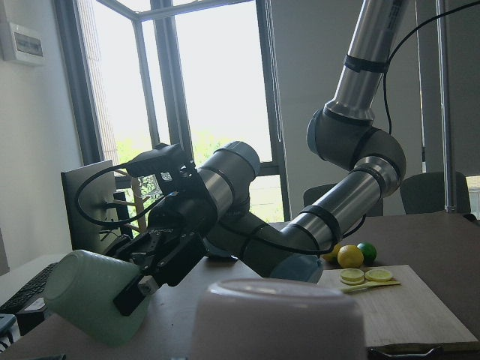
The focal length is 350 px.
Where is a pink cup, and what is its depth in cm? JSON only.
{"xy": [277, 319], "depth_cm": 8.9}
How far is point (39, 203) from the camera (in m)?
2.57
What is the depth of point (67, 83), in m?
3.04
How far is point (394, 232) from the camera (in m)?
1.19
